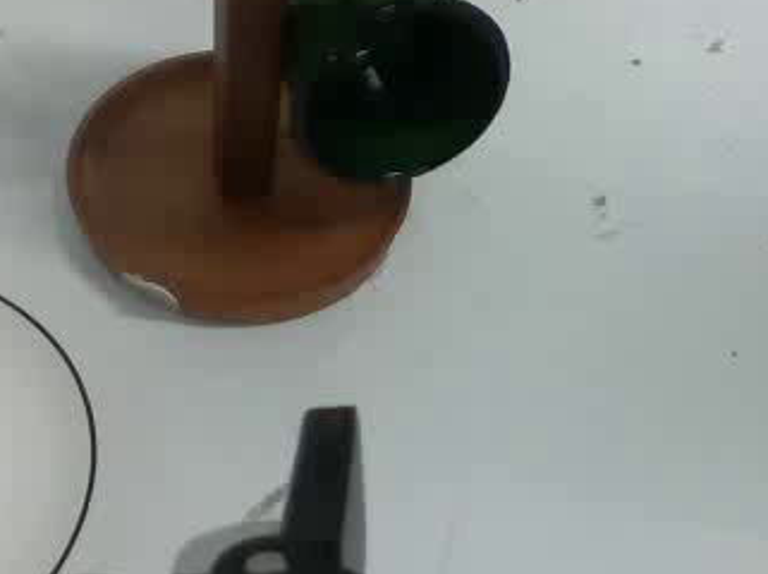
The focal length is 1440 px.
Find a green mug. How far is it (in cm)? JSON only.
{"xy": [398, 68], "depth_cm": 59.4}
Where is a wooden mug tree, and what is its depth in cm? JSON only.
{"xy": [202, 202], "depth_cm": 62.2}
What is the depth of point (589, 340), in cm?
62.2
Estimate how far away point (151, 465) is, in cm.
55.5
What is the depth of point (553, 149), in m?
0.691
